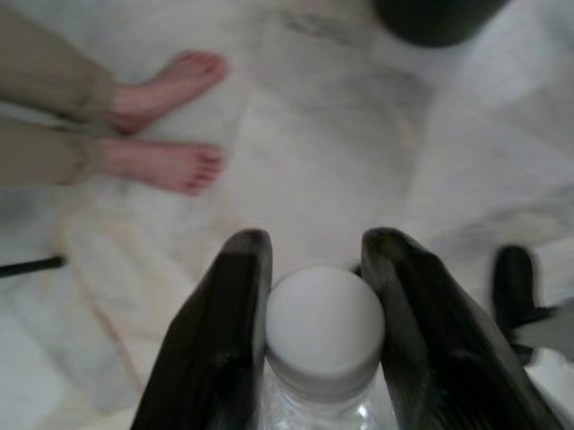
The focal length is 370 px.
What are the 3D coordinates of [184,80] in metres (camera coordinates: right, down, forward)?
(-0.200, -0.254, 0.704)

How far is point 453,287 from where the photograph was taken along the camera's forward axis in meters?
0.067

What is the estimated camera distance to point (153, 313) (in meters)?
0.690

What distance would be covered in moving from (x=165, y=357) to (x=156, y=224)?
69.0cm

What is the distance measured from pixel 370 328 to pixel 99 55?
0.960 m

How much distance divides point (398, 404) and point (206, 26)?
82.9 cm

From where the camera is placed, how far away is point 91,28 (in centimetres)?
84.8

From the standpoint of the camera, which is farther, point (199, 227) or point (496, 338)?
point (199, 227)

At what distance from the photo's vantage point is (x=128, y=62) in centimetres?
80.9

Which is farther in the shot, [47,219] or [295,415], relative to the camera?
[47,219]

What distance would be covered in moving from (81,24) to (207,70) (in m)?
0.388

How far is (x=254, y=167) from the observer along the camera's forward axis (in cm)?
68.0

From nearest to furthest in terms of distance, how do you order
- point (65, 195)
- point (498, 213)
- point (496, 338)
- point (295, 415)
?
point (496, 338)
point (295, 415)
point (498, 213)
point (65, 195)

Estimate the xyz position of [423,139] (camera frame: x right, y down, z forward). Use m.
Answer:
(0.240, -0.130, 0.649)

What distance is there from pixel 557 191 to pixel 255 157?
522 mm

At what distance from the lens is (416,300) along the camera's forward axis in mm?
66

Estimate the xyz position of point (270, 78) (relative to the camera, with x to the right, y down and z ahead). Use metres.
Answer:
(-0.034, -0.255, 0.697)

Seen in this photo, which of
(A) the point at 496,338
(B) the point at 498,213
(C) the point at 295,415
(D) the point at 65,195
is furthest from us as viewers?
(D) the point at 65,195

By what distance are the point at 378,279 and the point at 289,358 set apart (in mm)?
27

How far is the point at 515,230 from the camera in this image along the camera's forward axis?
24.03 inches

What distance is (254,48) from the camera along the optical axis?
0.714m

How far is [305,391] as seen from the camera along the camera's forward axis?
75 millimetres

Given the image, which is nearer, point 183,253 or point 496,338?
point 496,338
